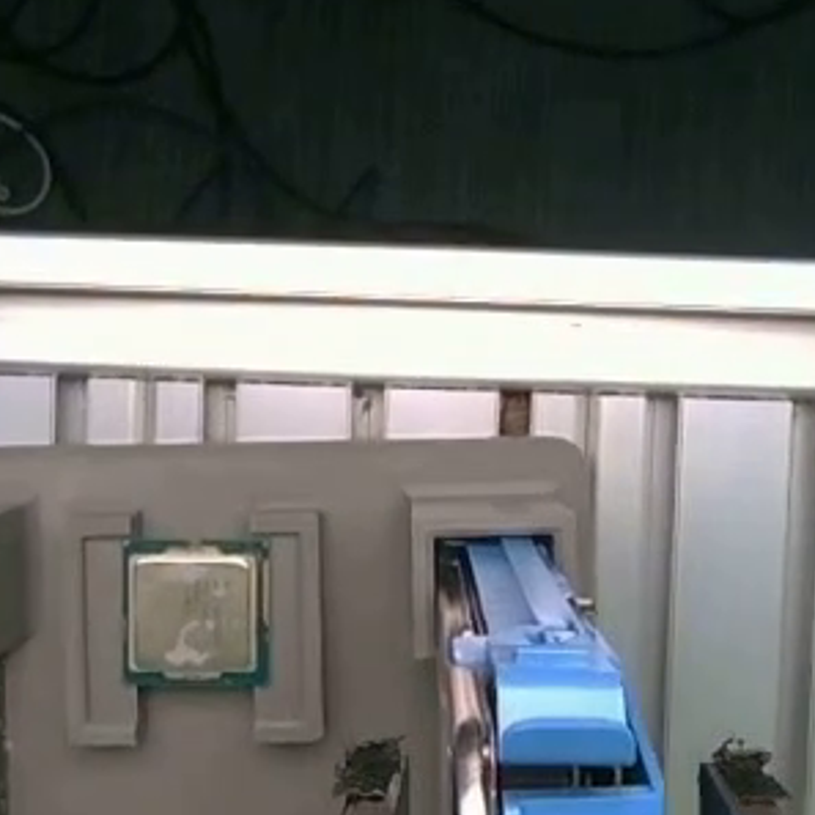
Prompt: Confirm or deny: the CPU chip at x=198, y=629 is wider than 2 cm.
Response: yes

